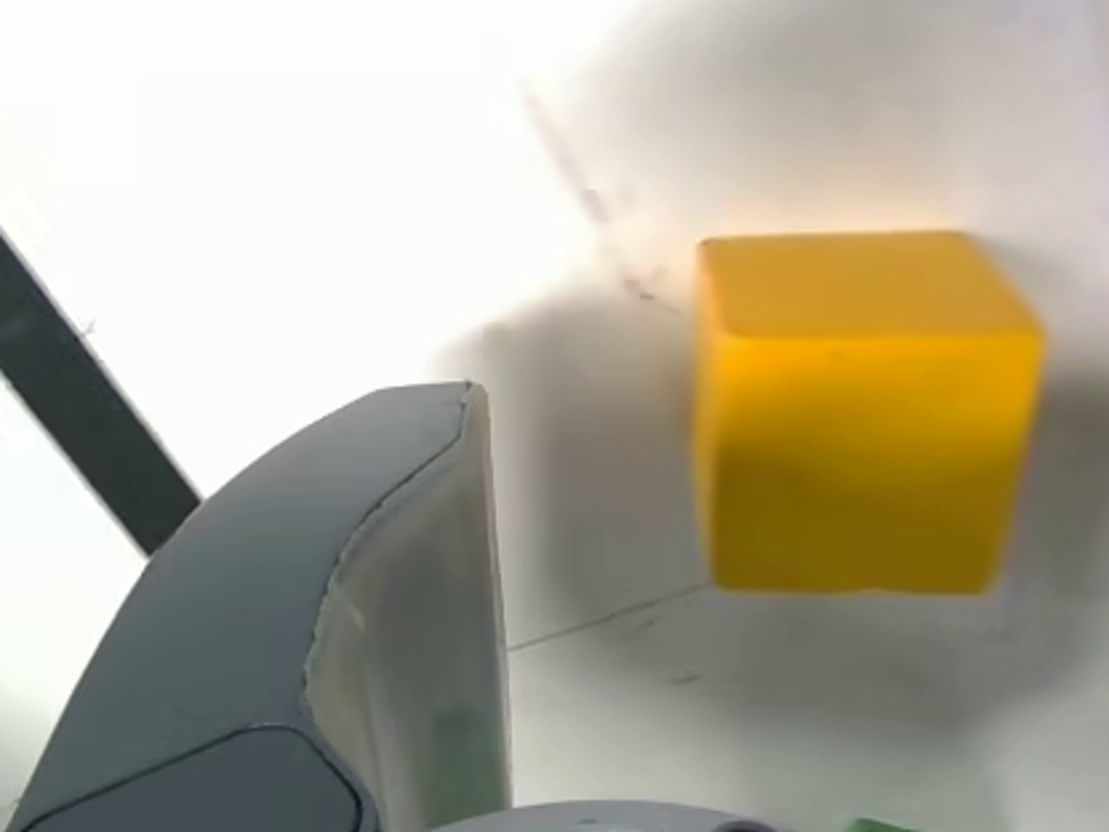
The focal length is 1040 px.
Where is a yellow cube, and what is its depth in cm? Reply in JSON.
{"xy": [865, 361], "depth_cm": 13.0}
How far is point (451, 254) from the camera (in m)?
0.172
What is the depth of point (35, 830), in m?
0.070
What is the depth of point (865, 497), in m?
0.140
